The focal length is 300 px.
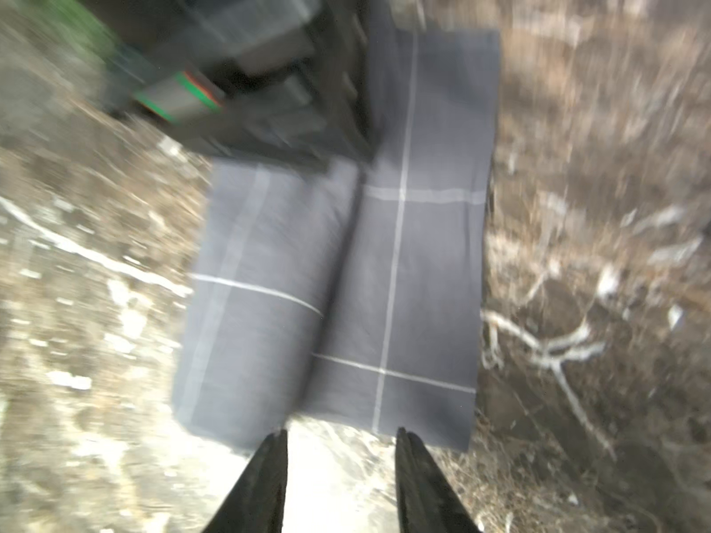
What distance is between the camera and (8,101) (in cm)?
28.2

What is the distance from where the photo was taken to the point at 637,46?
186 millimetres

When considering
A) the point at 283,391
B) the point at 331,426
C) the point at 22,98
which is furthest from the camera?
the point at 22,98

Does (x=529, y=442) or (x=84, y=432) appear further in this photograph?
(x=84, y=432)

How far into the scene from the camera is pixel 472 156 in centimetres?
18.4

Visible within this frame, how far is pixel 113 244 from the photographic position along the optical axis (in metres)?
0.221

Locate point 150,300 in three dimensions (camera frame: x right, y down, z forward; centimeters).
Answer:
(-14.6, 2.3, 20.4)

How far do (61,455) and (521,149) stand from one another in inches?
13.89

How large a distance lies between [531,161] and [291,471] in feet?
0.704

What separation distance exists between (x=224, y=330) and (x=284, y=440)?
0.225 feet

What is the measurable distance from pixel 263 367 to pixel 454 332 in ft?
0.334

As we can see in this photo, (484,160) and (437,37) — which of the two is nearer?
(484,160)

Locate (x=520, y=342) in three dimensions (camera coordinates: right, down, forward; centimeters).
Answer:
(8.6, 3.7, 16.1)

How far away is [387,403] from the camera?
163mm

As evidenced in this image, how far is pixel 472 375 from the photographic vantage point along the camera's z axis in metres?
0.160

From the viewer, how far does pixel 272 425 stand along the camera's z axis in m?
0.137

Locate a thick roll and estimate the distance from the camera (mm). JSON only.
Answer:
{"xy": [256, 300], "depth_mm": 141}

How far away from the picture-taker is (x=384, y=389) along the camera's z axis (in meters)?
0.165
